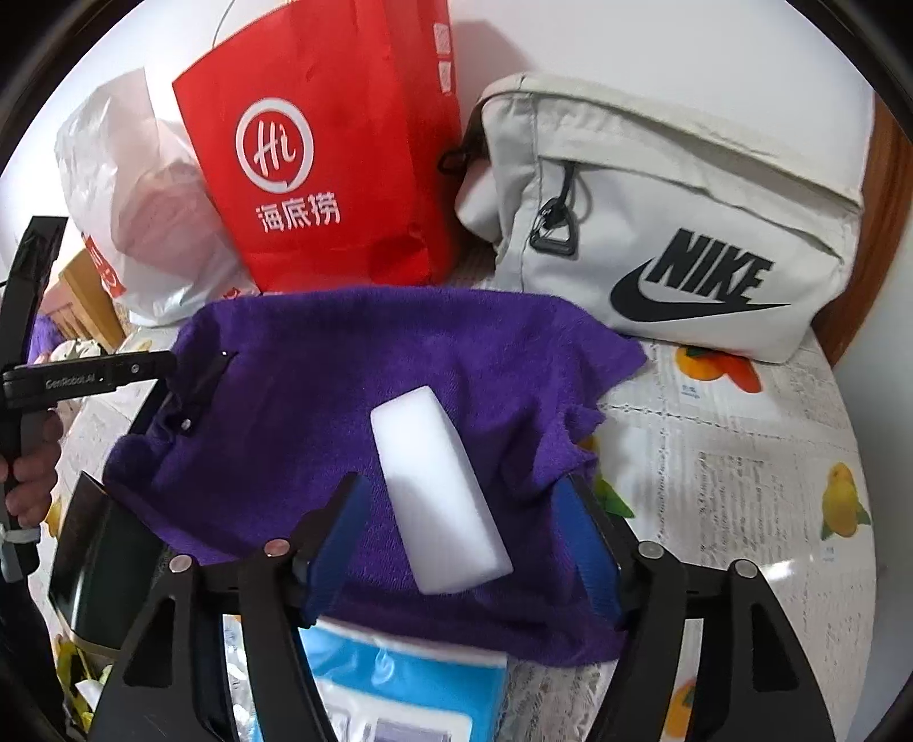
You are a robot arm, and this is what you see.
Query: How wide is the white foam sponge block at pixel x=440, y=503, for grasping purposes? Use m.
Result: That'd be about 0.033 metres.
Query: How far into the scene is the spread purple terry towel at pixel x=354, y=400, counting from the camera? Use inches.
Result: The spread purple terry towel at pixel x=354, y=400 sits about 9.0 inches away.
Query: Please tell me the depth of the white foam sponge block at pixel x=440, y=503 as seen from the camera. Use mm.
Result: 118 millimetres from the camera.
